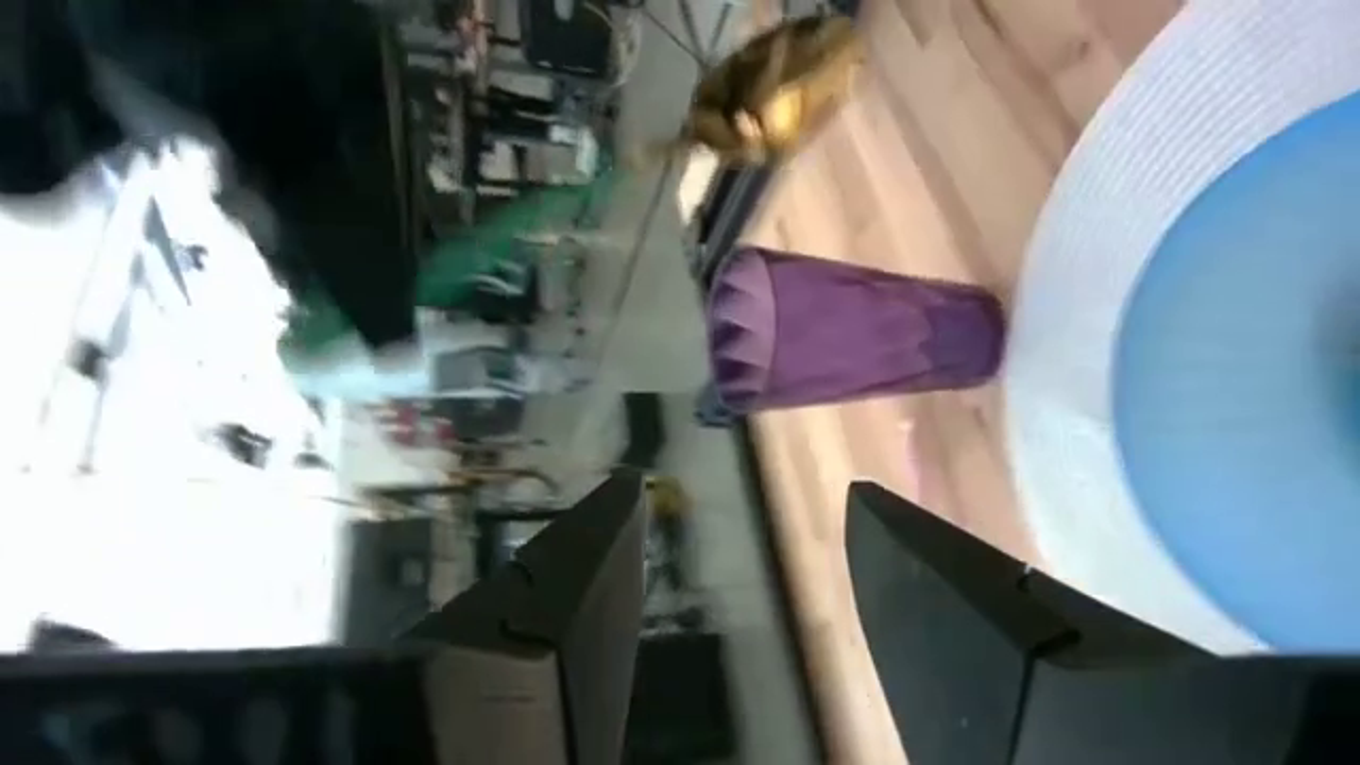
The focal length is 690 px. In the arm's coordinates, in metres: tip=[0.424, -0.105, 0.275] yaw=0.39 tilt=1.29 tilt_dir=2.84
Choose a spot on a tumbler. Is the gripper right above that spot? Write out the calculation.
Tumbler: at (851, 338)
Going straight down, the gripper lands: right of the picture
Offset right in the picture ≈ -0.174 m
Offset up in the picture ≈ 0.115 m
Picture right, in the arm's axes = (cos(yaw), sin(yaw)) = (cos(0.39), sin(0.39)) = (0.925, 0.380)
Picture up, in the arm's axes = (-sin(yaw), cos(yaw)) = (-0.380, 0.925)
Move = offset right * picture right + offset up * picture up = -0.174 * (0.925, 0.380) + 0.115 * (-0.380, 0.925) = (-0.205, 0.040) m
Target = tip + move = (0.424, -0.105) + (-0.205, 0.040) = (0.219, -0.065) m
Distance to move = sqrt((-0.205)^2 + 0.040^2) = 0.209 m
Lined up (within 0.02 m)? 0.209 >= 0.02, so no
